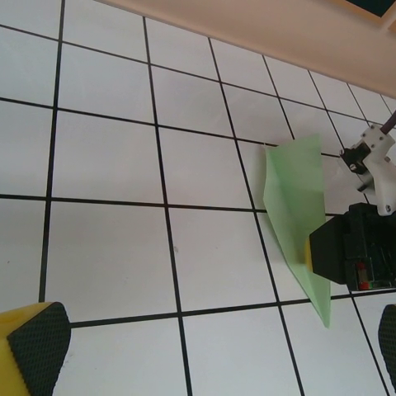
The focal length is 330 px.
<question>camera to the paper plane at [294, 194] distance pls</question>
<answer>15.3 inches</answer>
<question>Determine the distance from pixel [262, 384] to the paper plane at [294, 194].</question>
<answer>8.4 inches</answer>
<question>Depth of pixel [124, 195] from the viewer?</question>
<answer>11.8 inches</answer>
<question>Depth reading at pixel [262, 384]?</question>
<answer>10.2 inches</answer>
